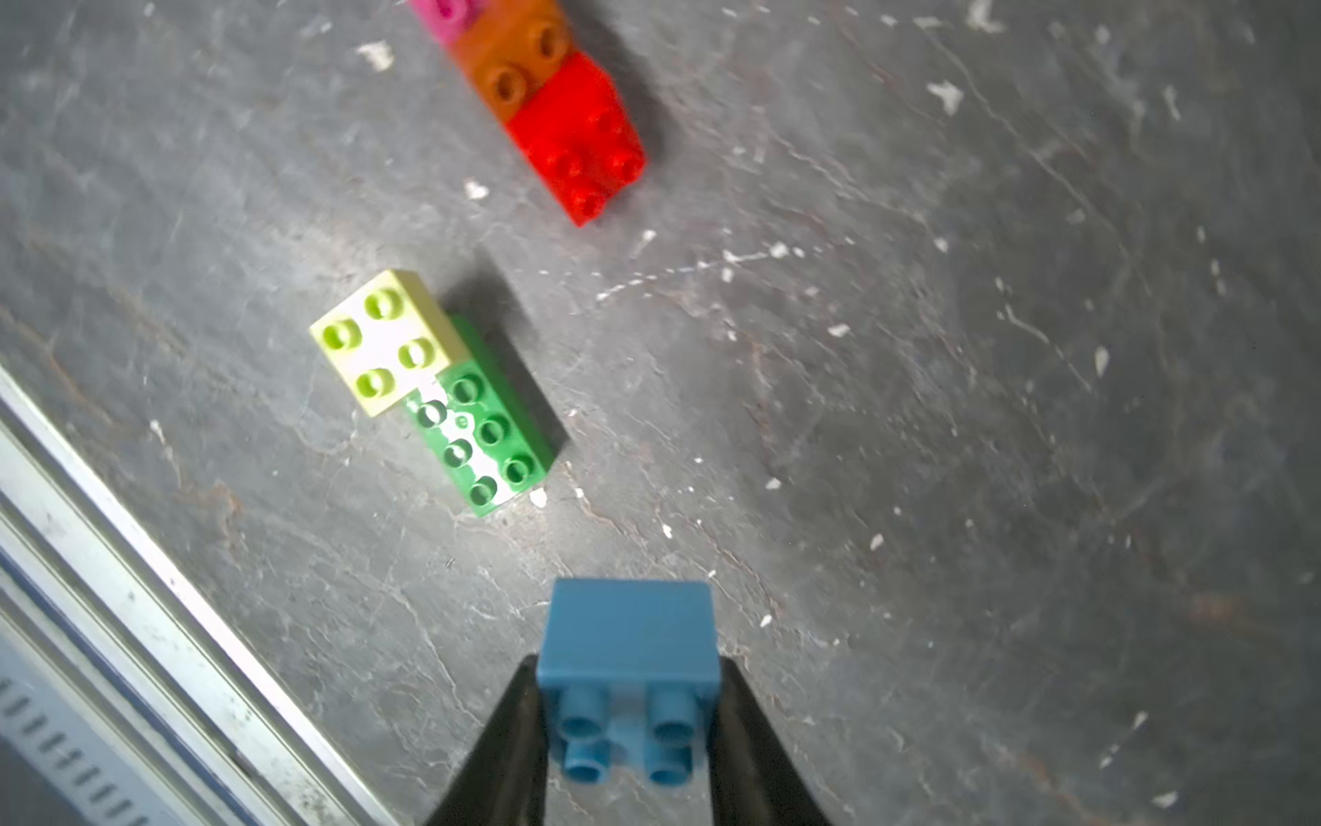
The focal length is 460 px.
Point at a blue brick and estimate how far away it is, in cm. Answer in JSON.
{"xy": [630, 655], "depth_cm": 8.2}
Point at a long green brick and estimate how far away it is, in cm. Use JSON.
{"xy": [488, 445], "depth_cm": 16.6}
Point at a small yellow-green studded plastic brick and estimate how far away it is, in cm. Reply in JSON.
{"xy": [387, 336], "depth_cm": 14.3}
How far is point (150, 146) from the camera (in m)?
0.168
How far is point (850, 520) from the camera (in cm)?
19.3
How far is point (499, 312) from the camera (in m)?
0.178
